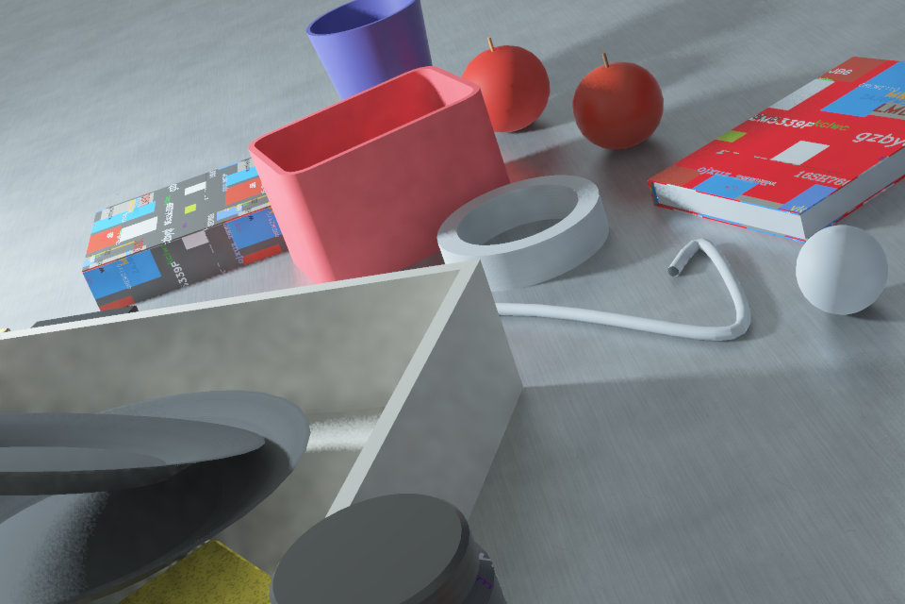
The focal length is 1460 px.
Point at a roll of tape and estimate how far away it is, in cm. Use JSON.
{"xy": [523, 209], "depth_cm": 91.2}
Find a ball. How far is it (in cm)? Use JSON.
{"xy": [842, 269], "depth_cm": 67.8}
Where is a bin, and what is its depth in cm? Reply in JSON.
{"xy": [380, 177], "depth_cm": 88.9}
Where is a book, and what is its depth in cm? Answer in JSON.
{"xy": [799, 156], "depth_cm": 83.6}
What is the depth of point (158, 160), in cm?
128.1
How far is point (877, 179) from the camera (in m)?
0.802
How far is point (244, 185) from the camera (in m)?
1.041
